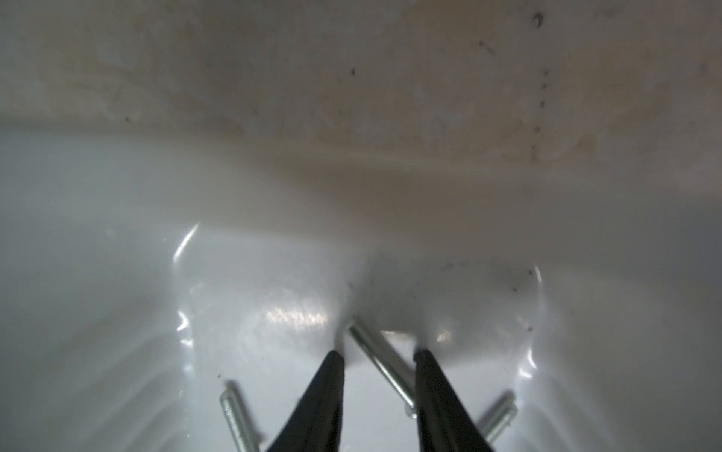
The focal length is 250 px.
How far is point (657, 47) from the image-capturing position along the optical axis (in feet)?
0.240

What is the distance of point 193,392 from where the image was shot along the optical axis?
10.4 cm

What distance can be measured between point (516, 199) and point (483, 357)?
0.193 ft

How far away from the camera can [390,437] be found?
0.110 m

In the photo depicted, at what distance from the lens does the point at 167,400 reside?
102 mm

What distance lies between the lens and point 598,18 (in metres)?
0.072

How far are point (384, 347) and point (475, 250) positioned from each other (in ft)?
0.160

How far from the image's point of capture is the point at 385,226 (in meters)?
0.088

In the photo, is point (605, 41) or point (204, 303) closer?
point (605, 41)

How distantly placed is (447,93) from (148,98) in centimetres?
9.3

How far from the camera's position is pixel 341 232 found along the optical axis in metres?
0.088

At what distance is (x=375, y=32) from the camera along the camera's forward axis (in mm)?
73

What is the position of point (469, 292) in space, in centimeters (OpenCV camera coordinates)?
(3.8, 2.4, 9.3)

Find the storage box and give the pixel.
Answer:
[98, 274]

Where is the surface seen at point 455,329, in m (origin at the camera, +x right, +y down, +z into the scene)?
(0.035, 0.038, 0.097)

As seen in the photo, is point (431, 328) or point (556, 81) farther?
point (431, 328)
